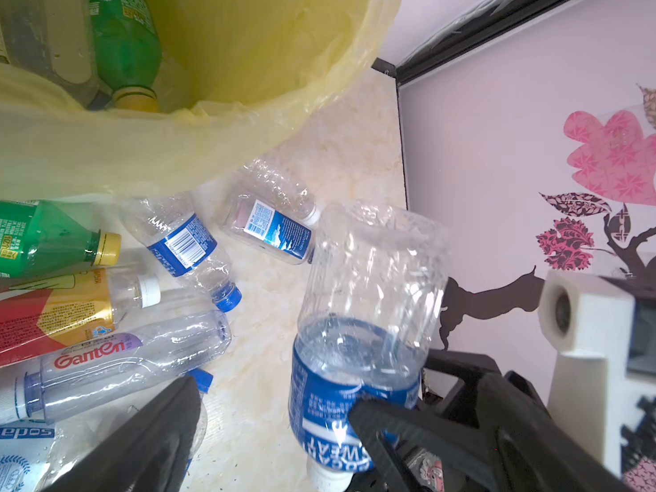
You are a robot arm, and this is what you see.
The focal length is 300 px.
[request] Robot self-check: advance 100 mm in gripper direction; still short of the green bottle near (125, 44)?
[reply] Yes.
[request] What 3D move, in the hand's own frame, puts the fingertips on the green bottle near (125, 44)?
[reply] The hand-frame displacement from the fingertips to the green bottle near (125, 44) is 0.163 m to the left, 0.101 m up and 0.211 m forward.
